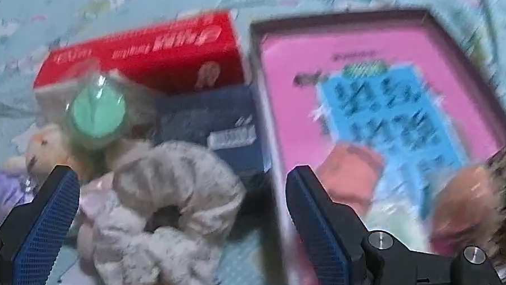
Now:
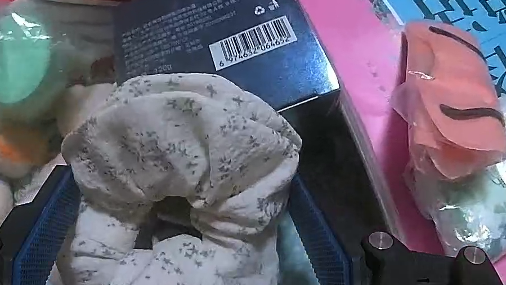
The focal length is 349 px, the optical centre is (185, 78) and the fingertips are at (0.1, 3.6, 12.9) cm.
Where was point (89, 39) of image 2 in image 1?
[141, 111]
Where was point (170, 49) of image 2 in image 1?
[187, 130]
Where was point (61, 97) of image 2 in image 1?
[115, 141]
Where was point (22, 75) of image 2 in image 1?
[101, 124]
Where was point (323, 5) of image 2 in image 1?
[288, 119]
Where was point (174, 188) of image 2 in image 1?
[174, 200]
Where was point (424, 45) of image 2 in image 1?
[336, 157]
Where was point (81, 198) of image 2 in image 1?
[116, 199]
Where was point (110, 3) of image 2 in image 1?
[157, 93]
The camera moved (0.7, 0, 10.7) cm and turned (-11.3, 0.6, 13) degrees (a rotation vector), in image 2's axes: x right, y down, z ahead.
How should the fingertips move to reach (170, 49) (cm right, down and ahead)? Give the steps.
In image 1: (187, 130)
Lens distortion: small
Without the rotation = (187, 130) rotated by (11.3, -0.6, -13) degrees = (187, 60)
Parallax in x = 187 - 170 = 17 px
Pixels from centre = 187 - 185 = 2 px
Depth = (focal length * move right - pixels from centre * move ahead) / parallax = (349 * 0.7 - 2 * 10.7) / 17 = (244.3 - 21.4) / 17 = 222.9 / 17 = 13.1 cm
Right of the camera = (x - centre x) * depth / focal length = (170 - 185) * 13.1 / 349 = -0.6 cm
Down from the camera = (y - centre y) * depth / focal length = (49 - 78) * 13.1 / 349 = -1.1 cm
Offset = (right, down, depth) - fingertips = (-0.6, -1.1, 13.1) - (0.1, 3.6, 12.9) = (-0.7, -4.7, 0.2) cm
If I closed now, would that point be between the fingertips? no
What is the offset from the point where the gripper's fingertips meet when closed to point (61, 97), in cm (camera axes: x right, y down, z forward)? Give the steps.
In image 1: (115, 141)
Lens distortion: small
Without the rotation = (115, 141) rotated by (11.3, -0.6, -13) degrees = (121, 86)
Parallax in x = 121 - 61 = 60 px
Pixels from centre = 121 - 185 = -64 px
Depth = (focal length * move right - pixels from centre * move ahead) / parallax = (349 * 0.7 - (-64) * 10.7) / 60 = (244.3 - (-684.8)) / 60 = 929.1 / 60 = 15.5 cm
Right of the camera ~ -5.8 cm
Down from the camera ~ 0.9 cm
Offset = (right, down, depth) - fingertips = (-5.8, 0.9, 15.5) - (0.1, 3.6, 12.9) = (-5.9, -2.7, 2.6) cm
If I closed now, would that point be between the fingertips? no
